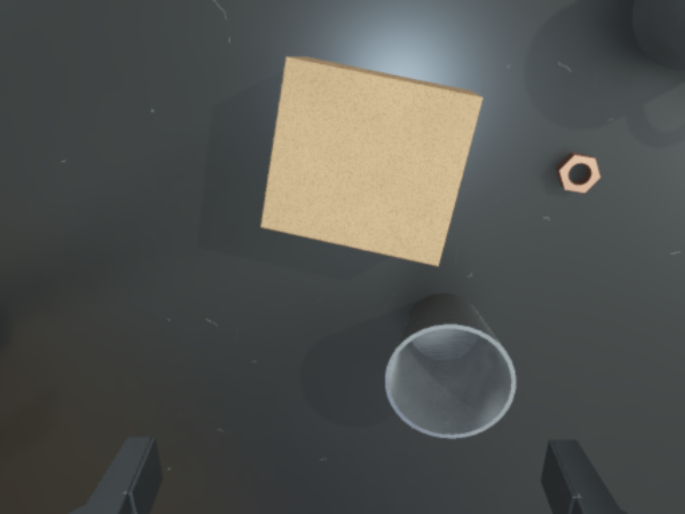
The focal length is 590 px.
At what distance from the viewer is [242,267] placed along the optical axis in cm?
50.1

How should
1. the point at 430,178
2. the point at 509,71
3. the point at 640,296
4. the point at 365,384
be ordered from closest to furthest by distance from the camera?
1. the point at 430,178
2. the point at 509,71
3. the point at 640,296
4. the point at 365,384

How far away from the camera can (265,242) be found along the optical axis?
0.491 metres

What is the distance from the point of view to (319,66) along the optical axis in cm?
36.1

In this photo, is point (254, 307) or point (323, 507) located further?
point (323, 507)

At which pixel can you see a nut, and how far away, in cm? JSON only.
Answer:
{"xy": [586, 180], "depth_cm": 43.6}

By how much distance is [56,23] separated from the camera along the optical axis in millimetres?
453

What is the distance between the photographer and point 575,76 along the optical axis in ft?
1.387

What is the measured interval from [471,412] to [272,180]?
22.6 centimetres

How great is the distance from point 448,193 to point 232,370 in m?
0.272

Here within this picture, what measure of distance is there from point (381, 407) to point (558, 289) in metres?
0.185

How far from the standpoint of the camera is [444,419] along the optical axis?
44.0cm

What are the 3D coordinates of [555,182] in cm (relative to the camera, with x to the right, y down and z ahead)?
(16.3, -5.7, 44.8)

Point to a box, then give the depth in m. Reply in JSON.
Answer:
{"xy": [368, 158], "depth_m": 0.376}

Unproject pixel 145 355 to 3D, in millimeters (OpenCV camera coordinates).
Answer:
(-182, 91, 540)

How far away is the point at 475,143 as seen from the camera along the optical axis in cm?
44.6

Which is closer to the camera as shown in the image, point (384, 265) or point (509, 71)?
point (509, 71)

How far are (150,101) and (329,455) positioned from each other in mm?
352

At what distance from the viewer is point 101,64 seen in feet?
1.507

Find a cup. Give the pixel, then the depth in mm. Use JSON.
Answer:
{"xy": [448, 370], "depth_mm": 490}
